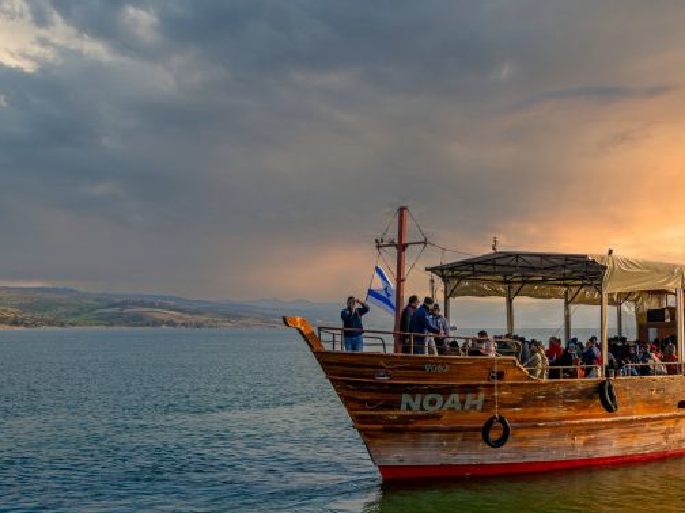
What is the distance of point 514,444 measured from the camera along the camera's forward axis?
18117 mm

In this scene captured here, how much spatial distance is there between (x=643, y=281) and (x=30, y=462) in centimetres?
2072

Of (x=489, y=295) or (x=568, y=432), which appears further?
(x=489, y=295)

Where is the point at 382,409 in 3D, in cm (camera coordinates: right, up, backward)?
(104, -381, -1733)

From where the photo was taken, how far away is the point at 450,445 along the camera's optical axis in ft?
58.5

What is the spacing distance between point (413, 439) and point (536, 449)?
348 cm

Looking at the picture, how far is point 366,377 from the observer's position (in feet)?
56.2

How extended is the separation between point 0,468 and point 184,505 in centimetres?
898

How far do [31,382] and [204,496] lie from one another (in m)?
47.2

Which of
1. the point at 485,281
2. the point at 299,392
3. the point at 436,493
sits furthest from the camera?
the point at 299,392

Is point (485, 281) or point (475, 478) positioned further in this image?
point (485, 281)

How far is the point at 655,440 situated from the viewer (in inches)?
796

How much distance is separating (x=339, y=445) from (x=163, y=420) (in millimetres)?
12594

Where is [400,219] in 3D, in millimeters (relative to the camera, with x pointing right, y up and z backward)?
(1565, 967, -18367)

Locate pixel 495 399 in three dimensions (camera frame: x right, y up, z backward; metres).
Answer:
(3.96, -3.71, -17.67)

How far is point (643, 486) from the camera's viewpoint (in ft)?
58.3

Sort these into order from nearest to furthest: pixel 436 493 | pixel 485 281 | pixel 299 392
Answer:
pixel 436 493
pixel 485 281
pixel 299 392

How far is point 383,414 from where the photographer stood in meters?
17.4

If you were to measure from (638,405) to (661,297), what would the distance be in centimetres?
887

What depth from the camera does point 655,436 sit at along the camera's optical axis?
66.2ft

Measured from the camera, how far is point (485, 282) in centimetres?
2443

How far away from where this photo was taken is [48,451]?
26896mm

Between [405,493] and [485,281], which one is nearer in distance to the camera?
[405,493]
